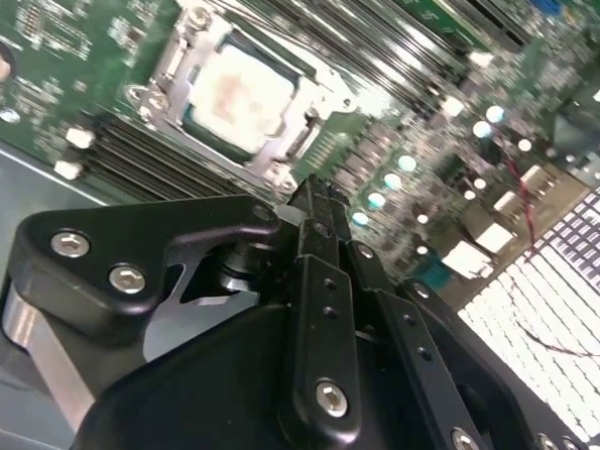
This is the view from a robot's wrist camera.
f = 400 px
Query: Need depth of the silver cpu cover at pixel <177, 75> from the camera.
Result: About 19.2 centimeters from the camera.
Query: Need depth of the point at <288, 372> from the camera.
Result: About 6.6 centimeters from the camera.
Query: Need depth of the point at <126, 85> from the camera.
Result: About 20.0 centimeters from the camera.
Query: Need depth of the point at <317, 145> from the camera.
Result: About 21.8 centimeters from the camera.
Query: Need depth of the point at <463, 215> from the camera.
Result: About 23.8 centimeters from the camera.
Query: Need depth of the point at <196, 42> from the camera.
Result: About 18.5 centimeters from the camera.
